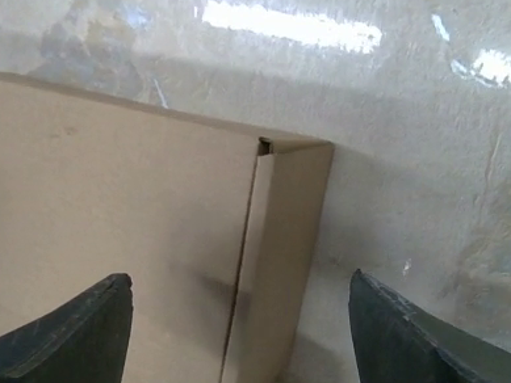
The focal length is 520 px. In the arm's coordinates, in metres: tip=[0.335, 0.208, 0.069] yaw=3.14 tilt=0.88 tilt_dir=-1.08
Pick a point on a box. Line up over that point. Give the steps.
Box: at (50, 188)
Where the gripper would land: (253, 274)
Gap right in the picture ≈ -0.083 m
Gap up in the picture ≈ 0.024 m
Picture right, in the arm's axes = (cos(yaw), sin(yaw)) = (cos(3.14), sin(3.14)) = (-1.000, 0.002)
Picture up, in the arm's axes = (-sin(yaw), cos(yaw)) = (-0.002, -1.000)
Move = gap right × picture right + gap up × picture up = -0.083 × (-1.000, 0.002) + 0.024 × (-0.002, -1.000) = (0.083, -0.024) m
Goal = tip + move = (0.335, 0.208) + (0.083, -0.024) = (0.418, 0.184) m
Distance to move = √(0.083² + (-0.024)²) = 0.086 m
Lined up before moving (within 0.02 m)? 0.086 ≥ 0.02, so no
